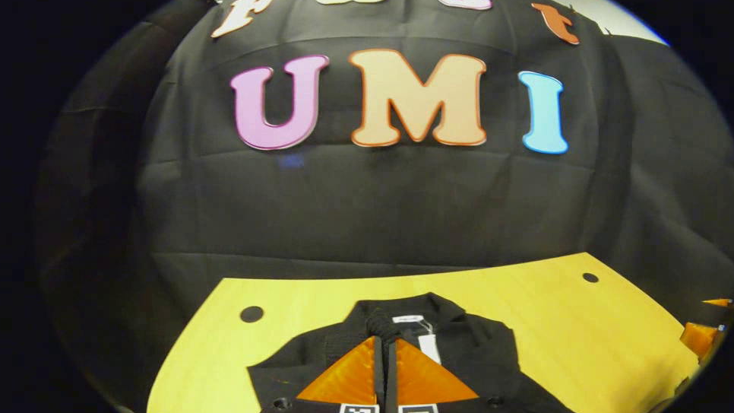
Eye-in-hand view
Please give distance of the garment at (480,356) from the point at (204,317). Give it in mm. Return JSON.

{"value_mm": 493}

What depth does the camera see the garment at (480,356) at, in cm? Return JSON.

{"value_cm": 24.6}

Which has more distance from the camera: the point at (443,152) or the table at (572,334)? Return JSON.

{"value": "point at (443,152)"}

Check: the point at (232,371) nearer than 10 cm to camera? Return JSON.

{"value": false}

